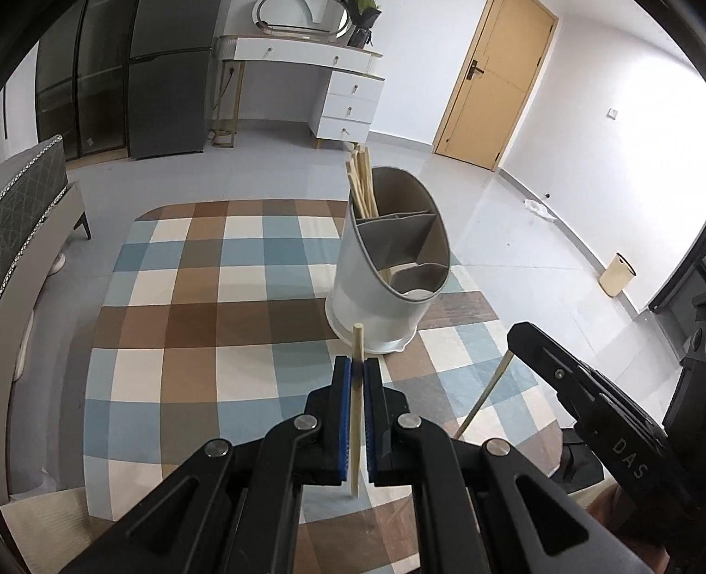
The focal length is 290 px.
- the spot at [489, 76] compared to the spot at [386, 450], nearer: spot at [386, 450]
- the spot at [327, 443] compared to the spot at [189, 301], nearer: spot at [327, 443]
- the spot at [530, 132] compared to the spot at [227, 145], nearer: spot at [227, 145]
